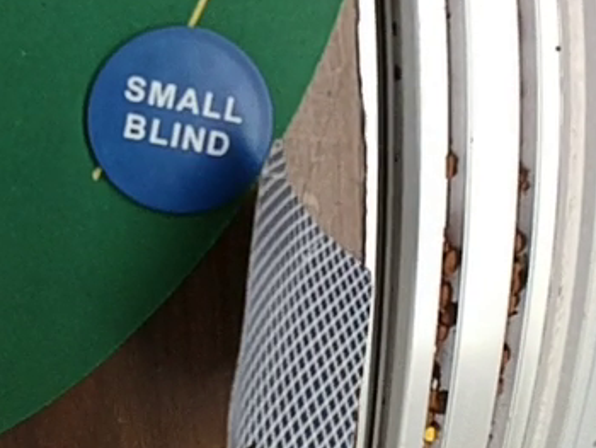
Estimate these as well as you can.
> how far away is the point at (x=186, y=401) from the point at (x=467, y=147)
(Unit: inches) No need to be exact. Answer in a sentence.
The estimated distance from the point at (x=186, y=401) to the point at (x=467, y=147) is 5 in.
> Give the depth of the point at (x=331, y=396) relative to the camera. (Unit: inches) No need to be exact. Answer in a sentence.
From where the picture was taken, the point at (x=331, y=396) is about 4 in away.
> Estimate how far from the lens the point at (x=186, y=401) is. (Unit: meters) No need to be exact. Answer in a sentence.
From where the picture was taken, the point at (x=186, y=401) is about 0.17 m away.
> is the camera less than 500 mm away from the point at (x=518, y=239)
Yep.
